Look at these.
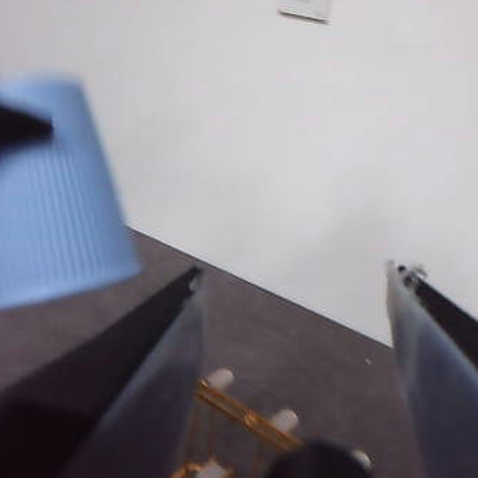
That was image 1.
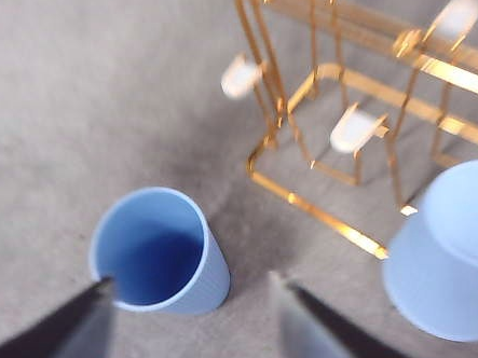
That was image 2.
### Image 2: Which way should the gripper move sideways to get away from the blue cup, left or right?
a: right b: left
b

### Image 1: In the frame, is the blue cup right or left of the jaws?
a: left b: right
a

